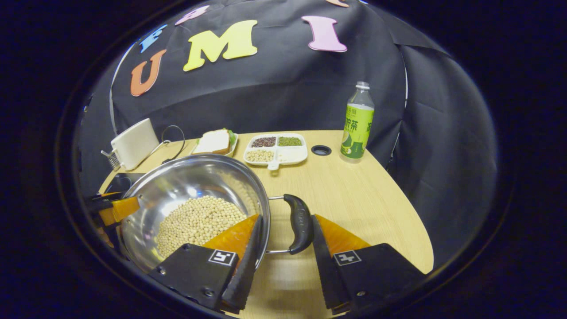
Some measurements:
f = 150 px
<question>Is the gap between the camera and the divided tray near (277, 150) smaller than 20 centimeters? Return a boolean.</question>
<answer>False</answer>
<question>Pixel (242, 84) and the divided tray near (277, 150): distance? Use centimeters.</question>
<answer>39.4</answer>
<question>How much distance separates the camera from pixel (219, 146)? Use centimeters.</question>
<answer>36.3</answer>
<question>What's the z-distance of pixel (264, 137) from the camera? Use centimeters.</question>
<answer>43.5</answer>
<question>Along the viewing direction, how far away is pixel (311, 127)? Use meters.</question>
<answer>0.630</answer>
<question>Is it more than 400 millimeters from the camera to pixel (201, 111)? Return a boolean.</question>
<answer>True</answer>
